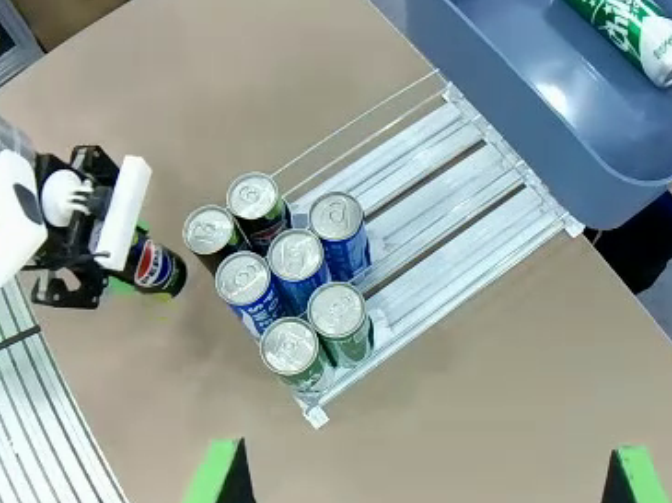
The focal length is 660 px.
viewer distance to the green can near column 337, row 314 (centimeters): 57.8
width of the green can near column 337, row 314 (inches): 1.8
